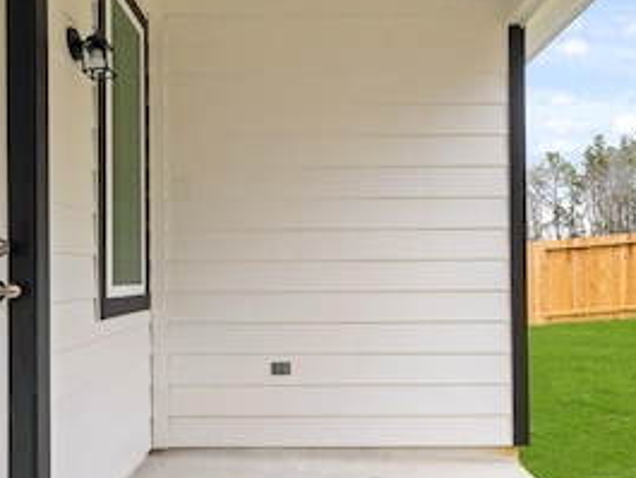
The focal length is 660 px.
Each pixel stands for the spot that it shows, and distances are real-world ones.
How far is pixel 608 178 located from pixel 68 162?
7812mm

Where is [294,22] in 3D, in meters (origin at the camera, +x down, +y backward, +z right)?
(-1.22, -3.86, -0.15)

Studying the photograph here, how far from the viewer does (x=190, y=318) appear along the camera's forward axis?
3.78 meters

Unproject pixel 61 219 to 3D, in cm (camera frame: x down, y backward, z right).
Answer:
(-6, -236, -92)

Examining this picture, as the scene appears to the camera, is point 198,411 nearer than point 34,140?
No

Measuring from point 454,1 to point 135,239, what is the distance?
2.23 metres

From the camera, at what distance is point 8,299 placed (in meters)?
2.03

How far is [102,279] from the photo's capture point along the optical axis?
9.16 feet

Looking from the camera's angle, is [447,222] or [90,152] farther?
[447,222]

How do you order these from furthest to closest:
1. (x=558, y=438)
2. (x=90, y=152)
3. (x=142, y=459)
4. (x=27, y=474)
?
(x=558, y=438) → (x=142, y=459) → (x=90, y=152) → (x=27, y=474)

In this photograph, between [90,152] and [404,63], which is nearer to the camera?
[90,152]

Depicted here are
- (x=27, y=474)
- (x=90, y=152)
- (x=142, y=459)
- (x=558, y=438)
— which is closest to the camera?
(x=27, y=474)

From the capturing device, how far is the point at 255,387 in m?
3.78

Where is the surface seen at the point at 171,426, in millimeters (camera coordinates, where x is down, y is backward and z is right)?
(1077, -3727, -844)

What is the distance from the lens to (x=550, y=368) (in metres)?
5.97

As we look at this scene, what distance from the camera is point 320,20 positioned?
387cm

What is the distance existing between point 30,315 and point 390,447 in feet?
7.64

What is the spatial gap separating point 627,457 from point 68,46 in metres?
3.59

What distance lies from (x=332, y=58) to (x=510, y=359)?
1.98m

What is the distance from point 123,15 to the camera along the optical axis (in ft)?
10.8

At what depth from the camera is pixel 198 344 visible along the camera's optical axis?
12.4 ft

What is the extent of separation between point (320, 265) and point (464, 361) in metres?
0.98

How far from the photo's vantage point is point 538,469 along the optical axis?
144 inches
